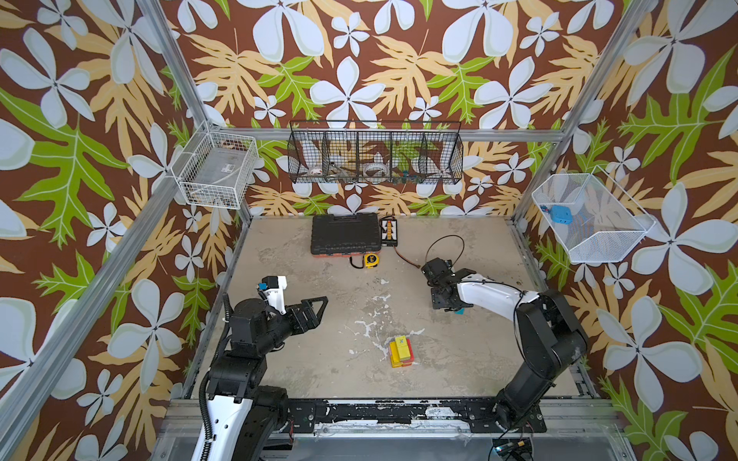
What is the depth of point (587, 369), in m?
0.880
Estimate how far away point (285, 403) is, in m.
0.663
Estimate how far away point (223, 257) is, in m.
1.083
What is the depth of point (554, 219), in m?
0.868
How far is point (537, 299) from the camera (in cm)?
52.3
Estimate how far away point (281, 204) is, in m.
1.221
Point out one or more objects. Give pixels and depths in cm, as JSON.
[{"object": "black tool case", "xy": [346, 234], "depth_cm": 113.3}, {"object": "white wire basket", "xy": [219, 167], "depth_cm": 87.9}, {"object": "blue object in basket", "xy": [559, 214], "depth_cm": 87.0}, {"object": "yellow tape measure", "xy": [371, 259], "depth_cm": 105.8}, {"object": "black battery holder box", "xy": [389, 227], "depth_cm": 116.8}, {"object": "black wire basket", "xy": [416, 152], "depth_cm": 98.2}]
